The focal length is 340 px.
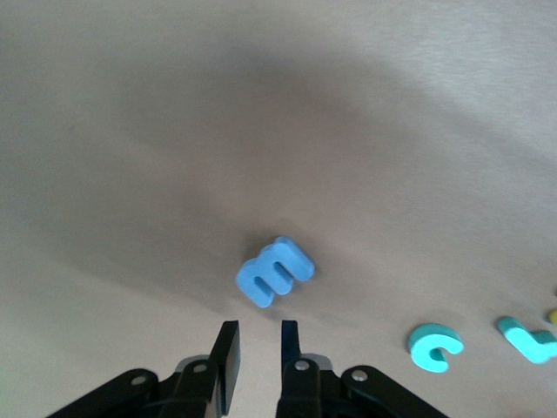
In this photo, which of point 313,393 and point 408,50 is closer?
point 313,393

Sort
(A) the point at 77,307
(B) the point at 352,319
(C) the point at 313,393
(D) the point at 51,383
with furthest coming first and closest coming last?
1. (D) the point at 51,383
2. (A) the point at 77,307
3. (B) the point at 352,319
4. (C) the point at 313,393

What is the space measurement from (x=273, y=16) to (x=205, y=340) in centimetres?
17.1

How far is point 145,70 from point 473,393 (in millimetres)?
230

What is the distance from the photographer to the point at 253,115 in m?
0.141

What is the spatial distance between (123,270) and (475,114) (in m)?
0.187

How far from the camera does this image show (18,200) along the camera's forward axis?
17.9 cm

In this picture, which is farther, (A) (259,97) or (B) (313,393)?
(A) (259,97)

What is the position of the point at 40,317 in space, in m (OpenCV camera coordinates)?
(-0.154, 0.067, 0.214)

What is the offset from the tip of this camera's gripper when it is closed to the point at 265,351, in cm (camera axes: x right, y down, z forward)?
(0.1, 1.8, 3.0)

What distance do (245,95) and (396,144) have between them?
65 millimetres

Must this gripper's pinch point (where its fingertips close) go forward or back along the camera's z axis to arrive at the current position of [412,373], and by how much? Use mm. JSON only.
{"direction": "forward", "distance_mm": 19}

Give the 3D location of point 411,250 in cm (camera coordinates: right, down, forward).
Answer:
(6.0, 1.7, 15.5)

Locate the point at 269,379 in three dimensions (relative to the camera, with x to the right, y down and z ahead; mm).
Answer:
(-7, 101, 203)

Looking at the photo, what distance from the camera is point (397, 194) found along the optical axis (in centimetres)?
14.5

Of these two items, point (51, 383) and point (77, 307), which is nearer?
point (77, 307)

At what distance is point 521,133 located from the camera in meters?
0.128

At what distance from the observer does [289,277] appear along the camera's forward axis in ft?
0.544

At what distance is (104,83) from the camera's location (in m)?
0.146

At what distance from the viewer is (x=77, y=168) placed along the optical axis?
165mm

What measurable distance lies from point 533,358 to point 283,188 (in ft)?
0.467

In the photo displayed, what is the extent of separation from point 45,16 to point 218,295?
14.8 cm

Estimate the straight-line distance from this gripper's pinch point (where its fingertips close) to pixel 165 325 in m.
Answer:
0.068

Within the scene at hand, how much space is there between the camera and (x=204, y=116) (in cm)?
14.5

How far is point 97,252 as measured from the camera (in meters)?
0.185

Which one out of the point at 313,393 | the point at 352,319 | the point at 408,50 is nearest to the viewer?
the point at 313,393

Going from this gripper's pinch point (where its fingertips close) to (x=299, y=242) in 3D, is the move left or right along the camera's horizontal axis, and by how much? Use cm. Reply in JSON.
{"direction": "right", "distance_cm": 1.9}
